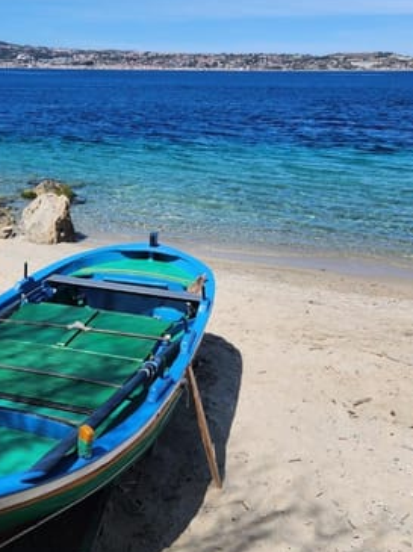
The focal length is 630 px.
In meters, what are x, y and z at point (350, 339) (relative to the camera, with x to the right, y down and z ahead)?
(2.21, 0.96, 9.99)

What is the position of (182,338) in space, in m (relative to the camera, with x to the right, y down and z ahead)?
(-0.25, 0.63, 6.52)

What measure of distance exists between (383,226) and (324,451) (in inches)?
466

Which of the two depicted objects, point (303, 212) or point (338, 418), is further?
point (303, 212)

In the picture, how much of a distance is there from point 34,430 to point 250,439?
9.85ft

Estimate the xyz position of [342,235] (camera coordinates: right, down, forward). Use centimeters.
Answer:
(360, -111, 1700)

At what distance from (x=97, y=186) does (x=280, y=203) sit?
707 centimetres

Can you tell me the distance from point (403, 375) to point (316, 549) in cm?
383

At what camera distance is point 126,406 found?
17.8 feet

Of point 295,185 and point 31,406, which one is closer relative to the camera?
point 31,406

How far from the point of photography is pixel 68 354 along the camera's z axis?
19.9ft

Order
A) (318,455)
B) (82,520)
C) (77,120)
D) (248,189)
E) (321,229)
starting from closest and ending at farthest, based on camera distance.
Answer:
(82,520)
(318,455)
(321,229)
(248,189)
(77,120)

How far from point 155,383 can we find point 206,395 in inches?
103

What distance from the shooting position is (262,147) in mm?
33247

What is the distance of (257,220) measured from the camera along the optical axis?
1857 centimetres

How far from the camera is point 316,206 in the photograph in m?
20.0

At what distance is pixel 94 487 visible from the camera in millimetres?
4579

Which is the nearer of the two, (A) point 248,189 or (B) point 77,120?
(A) point 248,189

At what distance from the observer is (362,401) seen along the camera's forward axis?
817 centimetres

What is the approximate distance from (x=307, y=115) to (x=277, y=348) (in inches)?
1891

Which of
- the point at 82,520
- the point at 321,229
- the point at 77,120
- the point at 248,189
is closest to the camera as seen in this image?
the point at 82,520

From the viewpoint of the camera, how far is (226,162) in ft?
93.1

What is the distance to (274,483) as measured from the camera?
21.3 ft
